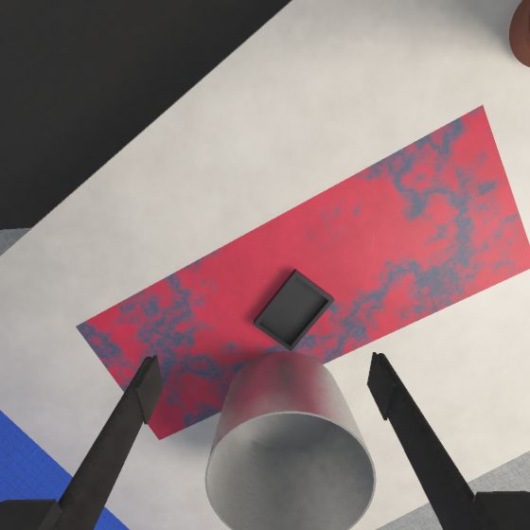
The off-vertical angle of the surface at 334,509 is 1 deg.
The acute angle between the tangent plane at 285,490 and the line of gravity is 3 deg.
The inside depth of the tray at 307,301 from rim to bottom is 12mm.
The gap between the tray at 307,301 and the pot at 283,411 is 9mm.
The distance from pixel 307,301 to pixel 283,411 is 154mm.
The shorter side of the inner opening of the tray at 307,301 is 59mm.
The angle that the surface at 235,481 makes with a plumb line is 2 deg.
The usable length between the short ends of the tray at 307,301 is 91mm.
